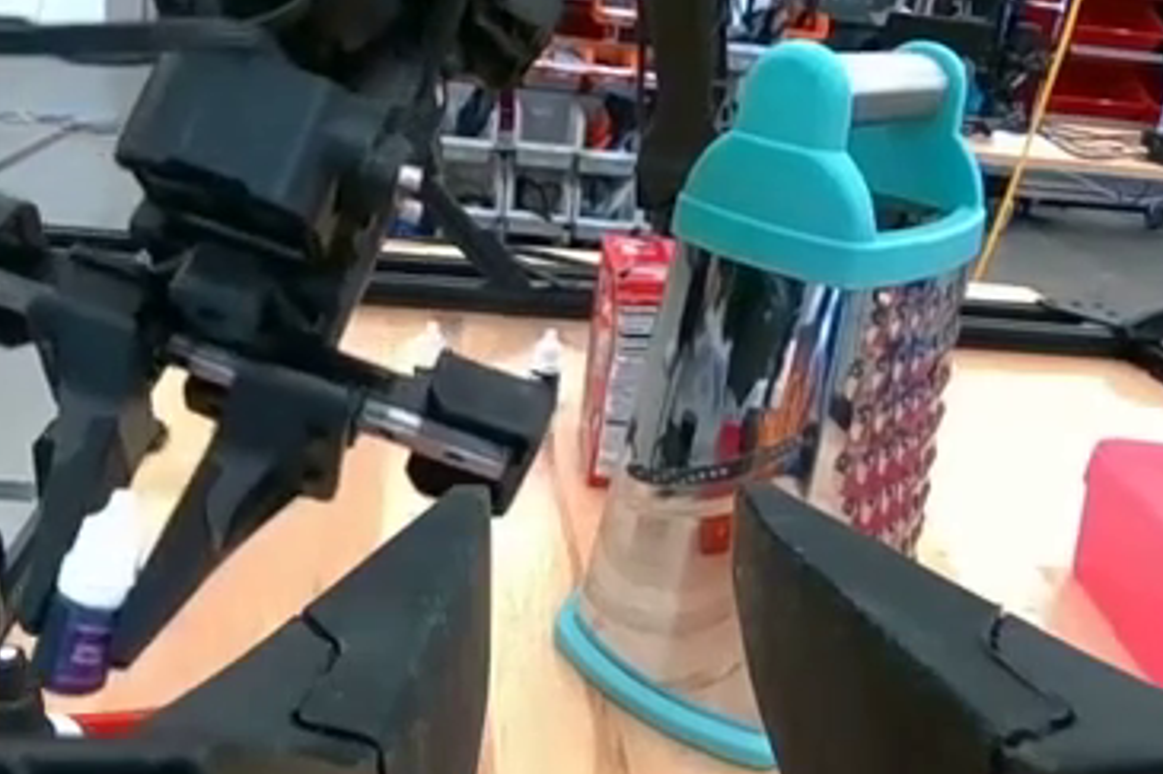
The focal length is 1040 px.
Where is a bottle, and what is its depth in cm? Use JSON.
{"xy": [97, 571], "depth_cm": 24.2}
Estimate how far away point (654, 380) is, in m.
0.385
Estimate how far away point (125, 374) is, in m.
0.263
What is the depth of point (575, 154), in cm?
232.0
